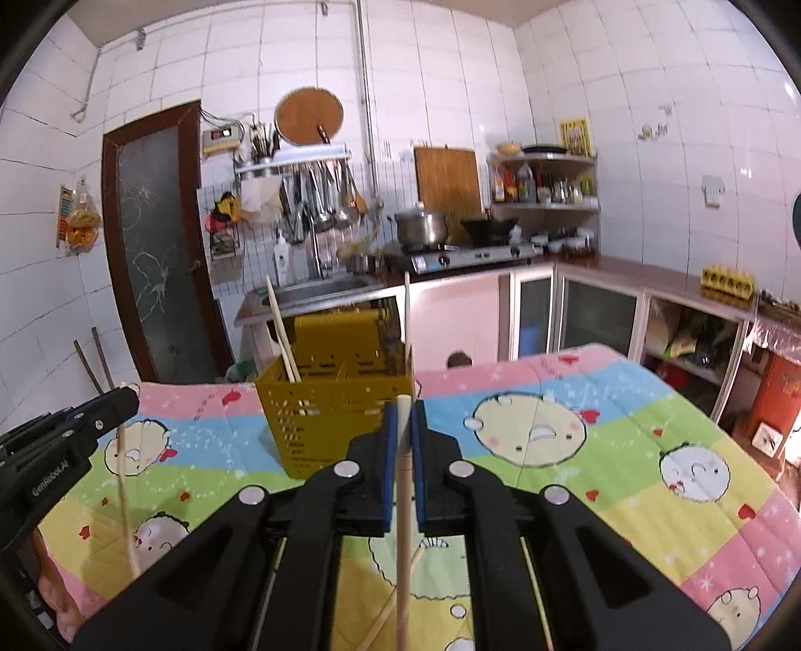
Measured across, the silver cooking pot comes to 23 cm.
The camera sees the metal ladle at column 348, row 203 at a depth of 149 cm.
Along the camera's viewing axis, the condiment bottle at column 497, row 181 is 183 cm out.
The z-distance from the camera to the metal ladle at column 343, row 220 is 149 cm.
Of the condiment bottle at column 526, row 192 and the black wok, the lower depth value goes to the black wok.
